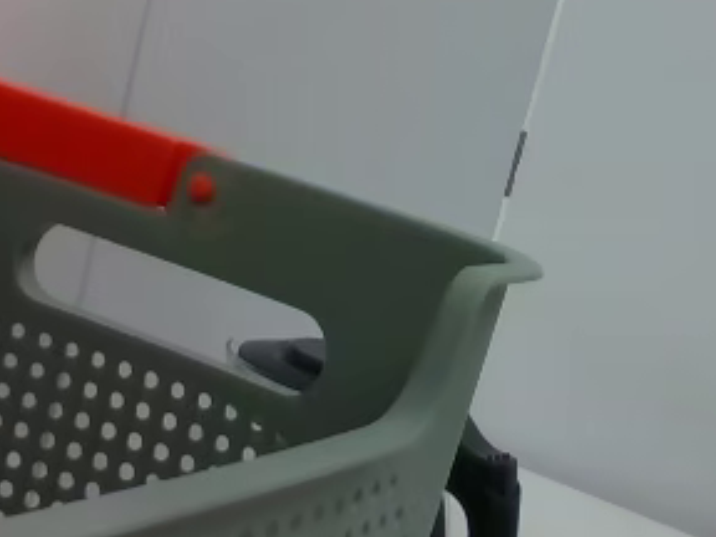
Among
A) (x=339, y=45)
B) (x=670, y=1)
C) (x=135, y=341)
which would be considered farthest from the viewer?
(x=670, y=1)

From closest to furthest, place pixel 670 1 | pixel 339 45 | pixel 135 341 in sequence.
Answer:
pixel 135 341 < pixel 339 45 < pixel 670 1

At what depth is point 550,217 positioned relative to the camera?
98.4 cm

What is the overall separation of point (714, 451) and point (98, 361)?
551mm

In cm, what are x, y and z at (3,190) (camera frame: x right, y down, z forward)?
(-11.3, -2.5, 50.0)

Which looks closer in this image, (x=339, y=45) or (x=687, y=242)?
(x=339, y=45)

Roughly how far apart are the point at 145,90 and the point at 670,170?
411mm

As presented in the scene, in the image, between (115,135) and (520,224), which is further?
(520,224)

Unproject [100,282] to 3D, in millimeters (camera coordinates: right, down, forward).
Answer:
(-110, 6, 667)

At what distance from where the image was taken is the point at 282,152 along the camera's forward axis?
2.474 ft

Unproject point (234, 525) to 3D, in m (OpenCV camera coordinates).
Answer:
(-0.023, 0.048, 0.284)

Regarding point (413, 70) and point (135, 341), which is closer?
point (135, 341)

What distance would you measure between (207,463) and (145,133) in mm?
106

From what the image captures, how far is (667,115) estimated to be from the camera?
0.943 metres

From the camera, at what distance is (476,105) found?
0.926m

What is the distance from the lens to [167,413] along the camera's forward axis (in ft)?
1.584

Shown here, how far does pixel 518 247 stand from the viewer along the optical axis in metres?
0.994

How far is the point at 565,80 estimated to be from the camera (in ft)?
3.195

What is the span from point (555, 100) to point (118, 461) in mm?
556

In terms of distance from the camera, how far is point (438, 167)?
0.907 m

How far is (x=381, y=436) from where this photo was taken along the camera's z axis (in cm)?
33.1

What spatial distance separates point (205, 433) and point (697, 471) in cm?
54.5

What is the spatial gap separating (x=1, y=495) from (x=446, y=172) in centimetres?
46.4
